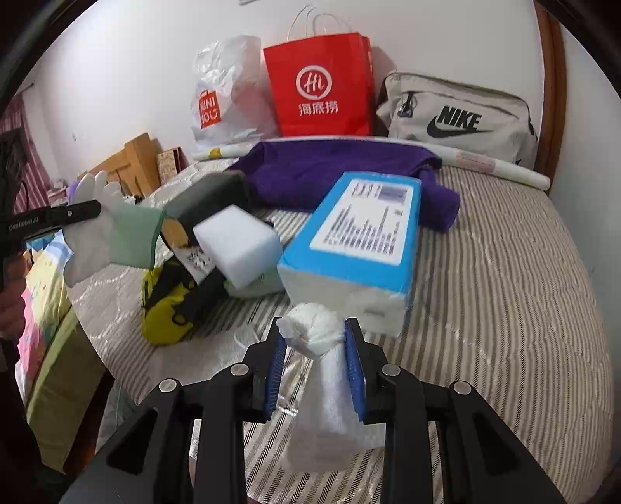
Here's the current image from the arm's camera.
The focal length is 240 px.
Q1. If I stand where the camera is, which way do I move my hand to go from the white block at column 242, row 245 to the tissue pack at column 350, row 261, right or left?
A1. Right

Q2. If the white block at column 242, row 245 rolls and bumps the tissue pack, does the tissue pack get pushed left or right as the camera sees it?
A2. Right

